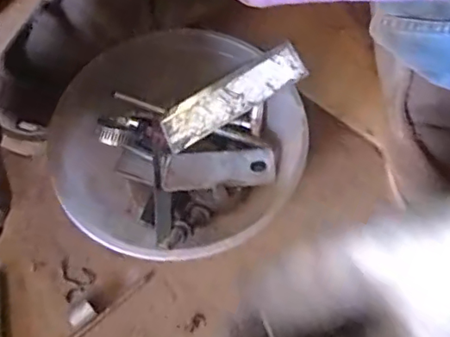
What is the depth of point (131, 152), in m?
0.35
